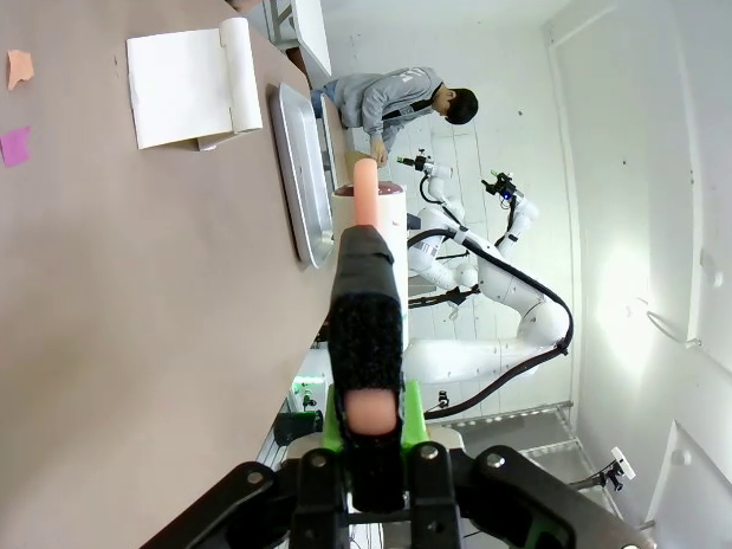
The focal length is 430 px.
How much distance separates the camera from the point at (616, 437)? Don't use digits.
Three hundred one centimetres.
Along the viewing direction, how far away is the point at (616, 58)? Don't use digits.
Two hundred forty-six centimetres.
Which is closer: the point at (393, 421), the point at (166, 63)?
The point at (393, 421).
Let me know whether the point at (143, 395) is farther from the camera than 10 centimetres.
Yes.
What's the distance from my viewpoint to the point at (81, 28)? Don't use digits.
Twenty-three centimetres.
